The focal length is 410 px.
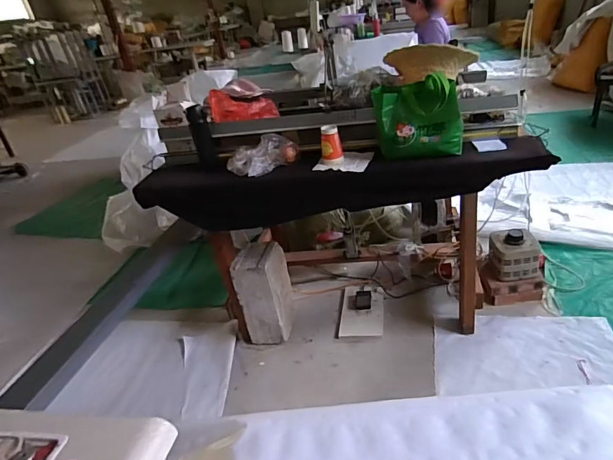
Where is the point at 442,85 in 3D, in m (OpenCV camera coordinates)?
(0.383, -0.407, 1.097)

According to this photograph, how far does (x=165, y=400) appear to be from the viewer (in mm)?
1574

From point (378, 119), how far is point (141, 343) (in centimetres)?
142.3

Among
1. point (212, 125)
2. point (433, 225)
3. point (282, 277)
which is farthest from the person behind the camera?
point (433, 225)

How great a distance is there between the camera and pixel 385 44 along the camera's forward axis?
8.582ft

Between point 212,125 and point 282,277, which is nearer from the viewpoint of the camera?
point 212,125

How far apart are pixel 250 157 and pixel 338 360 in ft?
2.745

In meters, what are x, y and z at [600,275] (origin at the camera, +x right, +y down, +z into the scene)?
(1.325, 0.206, 1.698)

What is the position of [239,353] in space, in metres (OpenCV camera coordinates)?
(-0.269, 0.506, 1.714)

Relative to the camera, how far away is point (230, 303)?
166.5 centimetres

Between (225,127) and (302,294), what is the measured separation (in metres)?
0.916

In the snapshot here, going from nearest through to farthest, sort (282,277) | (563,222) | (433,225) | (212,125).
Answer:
(212,125) → (282,277) → (433,225) → (563,222)

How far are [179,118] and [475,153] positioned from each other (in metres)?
1.006

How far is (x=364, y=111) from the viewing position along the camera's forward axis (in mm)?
1311

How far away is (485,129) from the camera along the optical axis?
126.0 centimetres

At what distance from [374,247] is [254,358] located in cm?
70.3

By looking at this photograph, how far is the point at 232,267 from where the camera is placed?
155.5cm

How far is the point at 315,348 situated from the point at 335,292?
0.364 metres

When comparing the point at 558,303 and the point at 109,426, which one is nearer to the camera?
the point at 109,426

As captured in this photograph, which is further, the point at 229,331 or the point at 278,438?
the point at 229,331

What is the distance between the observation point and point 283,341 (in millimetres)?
1723

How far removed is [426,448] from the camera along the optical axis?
698mm

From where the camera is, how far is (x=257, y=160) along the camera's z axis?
1306 millimetres
